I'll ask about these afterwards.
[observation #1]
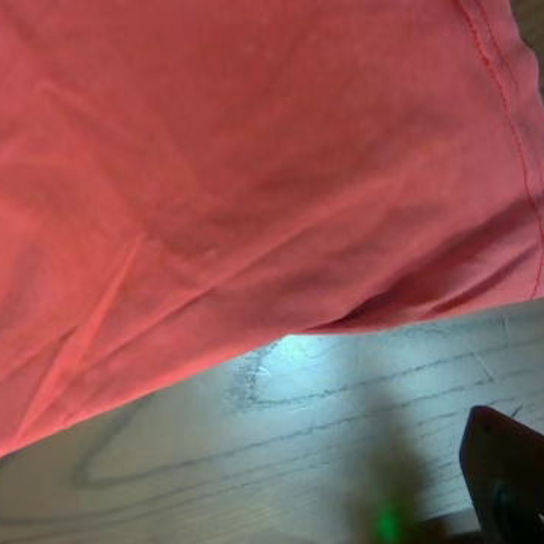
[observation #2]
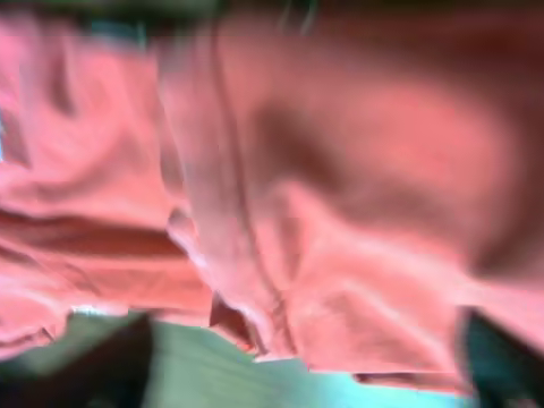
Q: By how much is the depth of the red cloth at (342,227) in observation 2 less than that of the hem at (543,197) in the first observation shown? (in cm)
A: 6.5 centimeters
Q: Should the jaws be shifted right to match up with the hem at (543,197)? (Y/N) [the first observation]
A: Y
